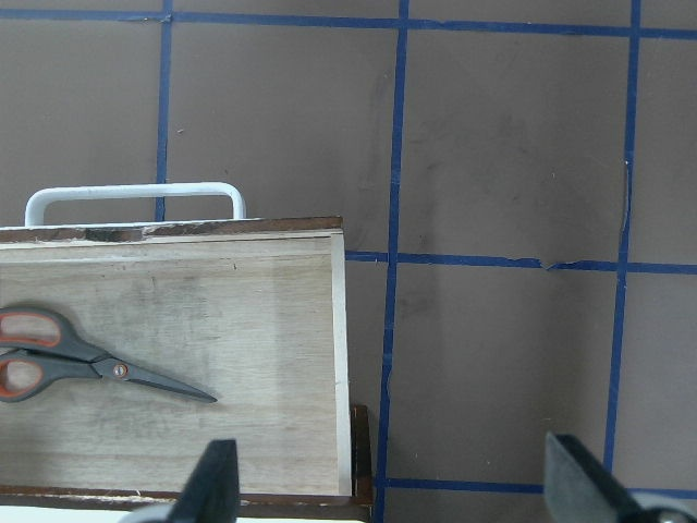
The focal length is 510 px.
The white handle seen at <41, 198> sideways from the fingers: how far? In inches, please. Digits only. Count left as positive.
+9.7
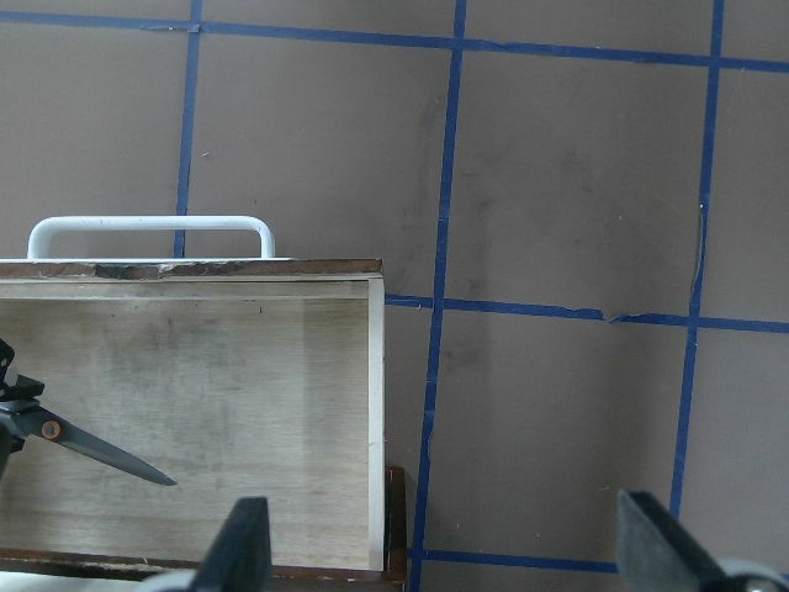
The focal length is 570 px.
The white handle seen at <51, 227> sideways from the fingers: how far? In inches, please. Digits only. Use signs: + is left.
+9.7
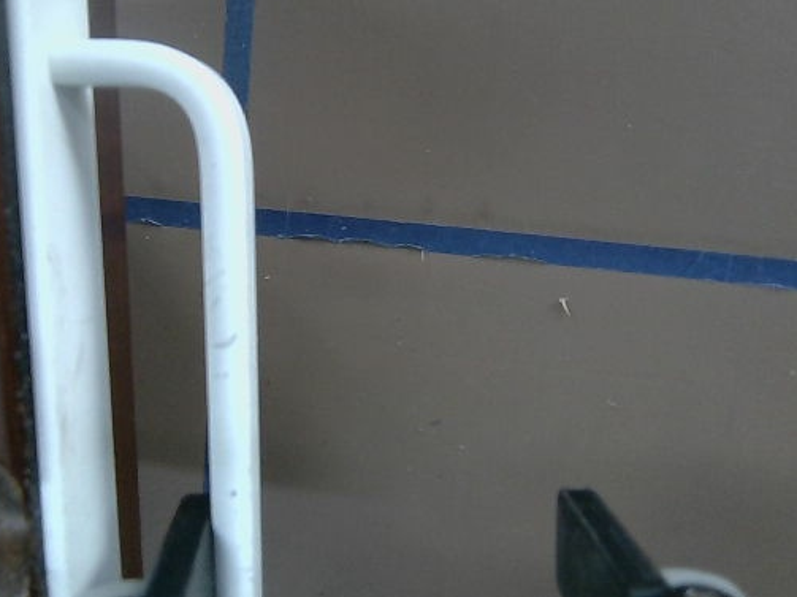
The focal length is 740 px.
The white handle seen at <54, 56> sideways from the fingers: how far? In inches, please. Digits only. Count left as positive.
+2.1
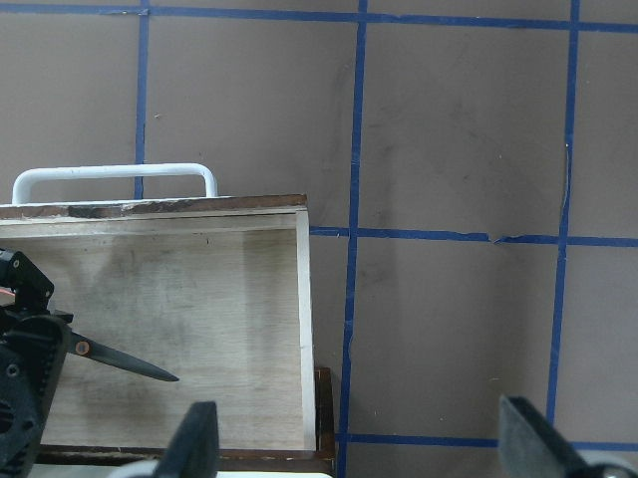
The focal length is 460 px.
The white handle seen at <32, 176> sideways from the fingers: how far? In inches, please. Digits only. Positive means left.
+9.8
